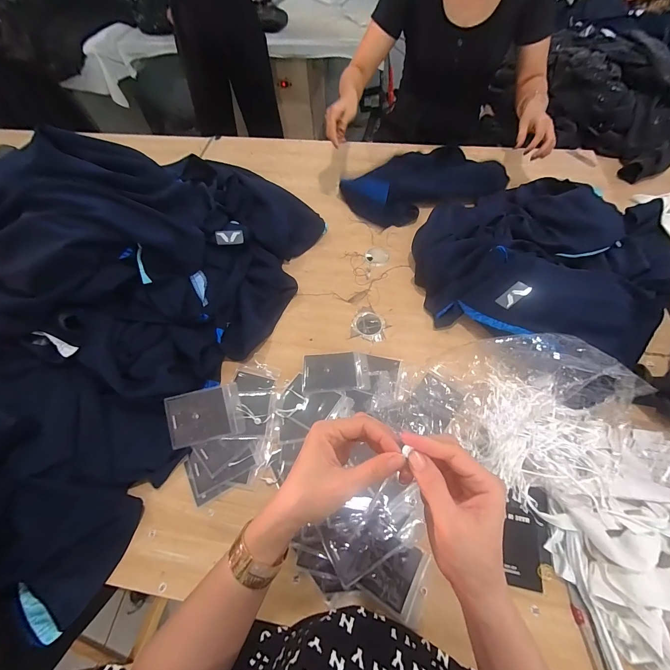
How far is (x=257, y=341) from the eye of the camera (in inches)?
25.34

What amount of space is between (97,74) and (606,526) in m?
2.320

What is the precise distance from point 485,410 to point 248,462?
1.324 ft

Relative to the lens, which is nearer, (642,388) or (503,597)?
(503,597)

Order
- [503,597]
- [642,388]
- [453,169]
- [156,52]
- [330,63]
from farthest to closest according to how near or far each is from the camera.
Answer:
[330,63] → [156,52] → [453,169] → [642,388] → [503,597]

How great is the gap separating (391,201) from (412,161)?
15.7 cm

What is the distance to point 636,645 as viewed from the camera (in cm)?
38.7

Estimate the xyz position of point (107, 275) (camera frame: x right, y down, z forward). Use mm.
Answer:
(-384, -100, 524)

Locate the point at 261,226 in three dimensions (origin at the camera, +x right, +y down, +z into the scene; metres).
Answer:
(-0.173, -0.254, 0.736)

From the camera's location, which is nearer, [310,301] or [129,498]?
[129,498]

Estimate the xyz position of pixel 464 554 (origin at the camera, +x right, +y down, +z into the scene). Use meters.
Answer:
(0.092, 0.156, 0.226)

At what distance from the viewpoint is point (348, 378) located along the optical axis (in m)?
0.600

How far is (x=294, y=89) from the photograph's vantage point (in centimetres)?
167.0

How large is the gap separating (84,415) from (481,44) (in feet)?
4.013

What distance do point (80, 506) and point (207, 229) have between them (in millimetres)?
544

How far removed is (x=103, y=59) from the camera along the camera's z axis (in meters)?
1.423

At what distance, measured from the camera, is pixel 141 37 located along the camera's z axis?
149.3 cm

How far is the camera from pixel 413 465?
0.858 ft

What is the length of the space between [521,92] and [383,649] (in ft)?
3.946

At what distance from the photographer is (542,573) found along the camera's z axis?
44.0 cm

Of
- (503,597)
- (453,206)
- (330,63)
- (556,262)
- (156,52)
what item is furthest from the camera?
(330,63)

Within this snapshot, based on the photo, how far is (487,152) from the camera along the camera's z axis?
3.089ft

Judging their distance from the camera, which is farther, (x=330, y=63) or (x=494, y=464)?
(x=330, y=63)
